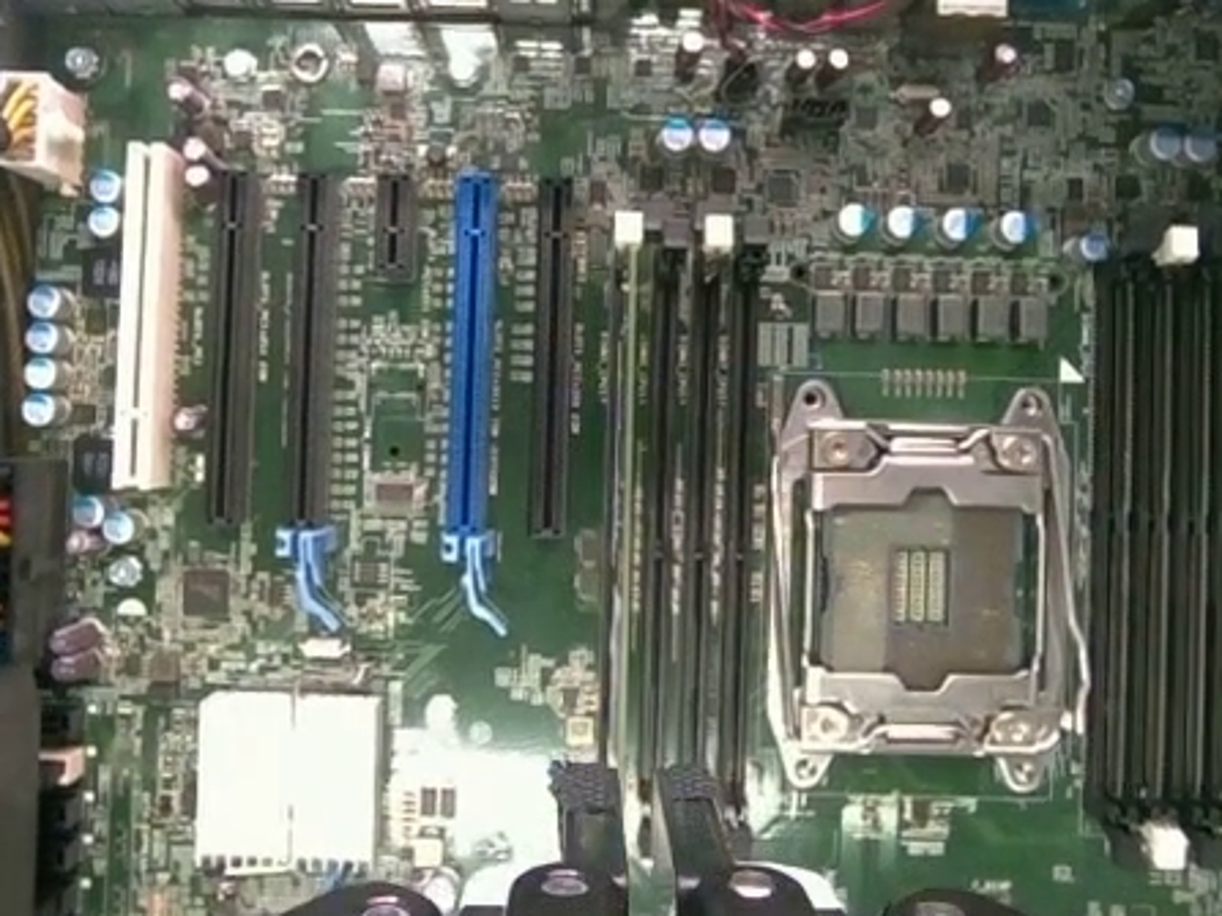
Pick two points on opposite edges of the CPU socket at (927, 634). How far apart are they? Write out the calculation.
Physical size ≈ 8.4 cm
Endpoints: (926, 752), (930, 424)
Apparent size = √((930 − 926)² + (752 − 424)²) = 328 px
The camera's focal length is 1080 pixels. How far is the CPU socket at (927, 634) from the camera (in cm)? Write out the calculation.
Depth = focal length × physical size ÷ apparent size = 1080 × 8.4 ÷ 328 = 27.7 cm
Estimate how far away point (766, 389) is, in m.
0.281
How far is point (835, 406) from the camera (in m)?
0.280
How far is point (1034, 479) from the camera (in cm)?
27.3
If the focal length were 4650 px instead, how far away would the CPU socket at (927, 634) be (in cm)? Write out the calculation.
Depth = focal length × physical size ÷ apparent size = 4650 × 8.4 ÷ 328 = 119.1 cm
